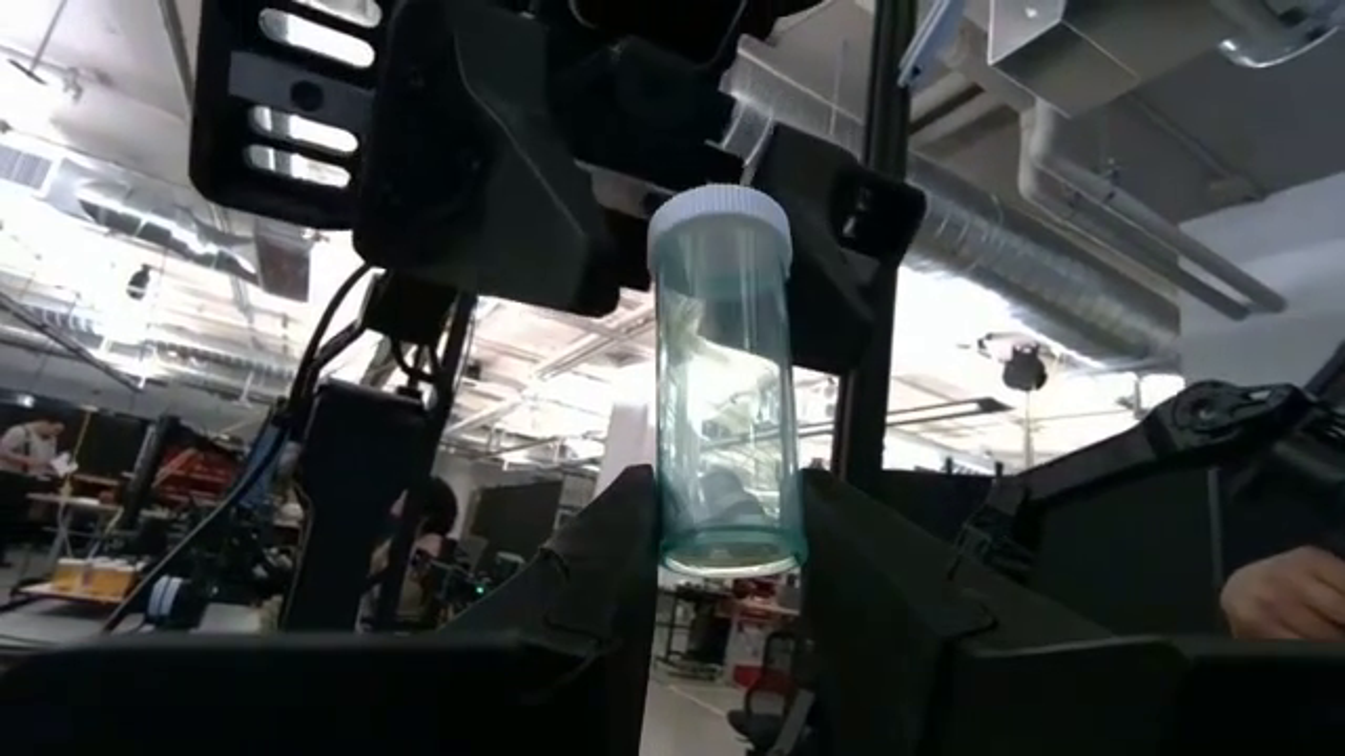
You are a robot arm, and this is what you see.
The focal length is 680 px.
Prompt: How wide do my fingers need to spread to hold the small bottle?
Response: 0.8 inches

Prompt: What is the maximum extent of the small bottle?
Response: 2.5 inches

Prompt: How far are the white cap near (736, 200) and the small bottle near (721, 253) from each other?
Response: 0.4 inches

